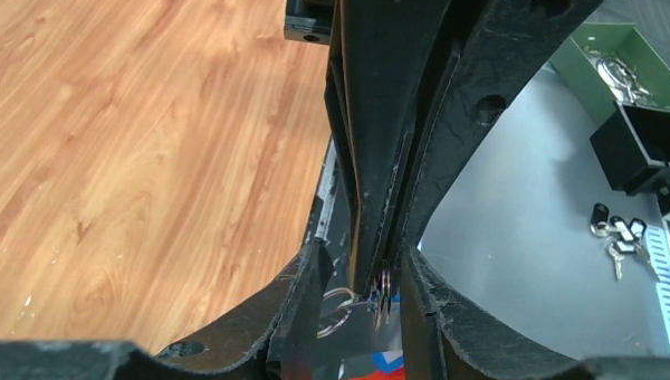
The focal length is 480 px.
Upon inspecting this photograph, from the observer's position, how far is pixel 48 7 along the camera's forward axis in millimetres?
609

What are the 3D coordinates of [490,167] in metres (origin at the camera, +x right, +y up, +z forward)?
(0.215, 0.031, 0.654)

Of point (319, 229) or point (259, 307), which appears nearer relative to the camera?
point (259, 307)

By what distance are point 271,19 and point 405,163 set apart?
632 mm

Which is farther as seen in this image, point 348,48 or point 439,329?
point 348,48

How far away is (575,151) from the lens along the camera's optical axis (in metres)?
0.725

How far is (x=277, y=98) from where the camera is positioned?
2.046ft

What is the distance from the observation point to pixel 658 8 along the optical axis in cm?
317.4

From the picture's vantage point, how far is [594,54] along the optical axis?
0.875 meters

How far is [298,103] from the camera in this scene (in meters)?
0.628

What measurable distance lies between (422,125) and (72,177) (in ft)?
1.519

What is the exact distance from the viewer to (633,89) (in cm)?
84.6

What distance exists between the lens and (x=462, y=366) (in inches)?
2.51

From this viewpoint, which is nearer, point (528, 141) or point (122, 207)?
point (122, 207)

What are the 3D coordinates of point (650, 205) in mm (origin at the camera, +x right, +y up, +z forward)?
(478, -23, 699)

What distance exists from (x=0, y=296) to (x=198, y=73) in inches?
12.80

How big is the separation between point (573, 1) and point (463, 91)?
0.032 metres

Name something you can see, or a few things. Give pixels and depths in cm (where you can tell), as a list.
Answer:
- black box (653,148)
- green bin (663,81): 82.2 cm
- ring (384,286)
